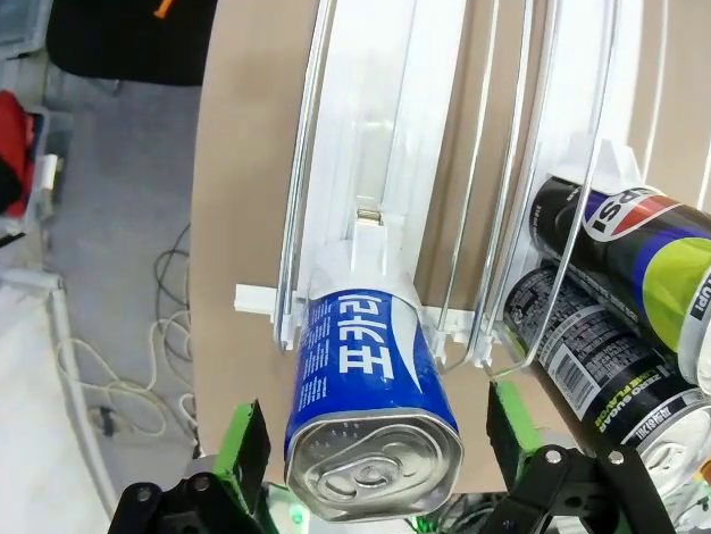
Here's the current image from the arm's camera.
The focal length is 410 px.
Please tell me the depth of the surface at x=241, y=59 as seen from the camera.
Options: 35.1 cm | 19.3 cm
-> 19.3 cm
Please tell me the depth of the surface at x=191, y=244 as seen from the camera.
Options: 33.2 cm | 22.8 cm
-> 22.8 cm
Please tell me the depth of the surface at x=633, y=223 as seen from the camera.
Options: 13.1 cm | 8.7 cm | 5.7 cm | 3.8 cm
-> 13.1 cm
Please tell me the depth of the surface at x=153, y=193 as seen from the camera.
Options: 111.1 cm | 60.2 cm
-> 111.1 cm
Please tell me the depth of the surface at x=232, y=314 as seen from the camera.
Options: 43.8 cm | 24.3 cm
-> 24.3 cm
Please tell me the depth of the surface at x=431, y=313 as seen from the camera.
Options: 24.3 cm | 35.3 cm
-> 24.3 cm
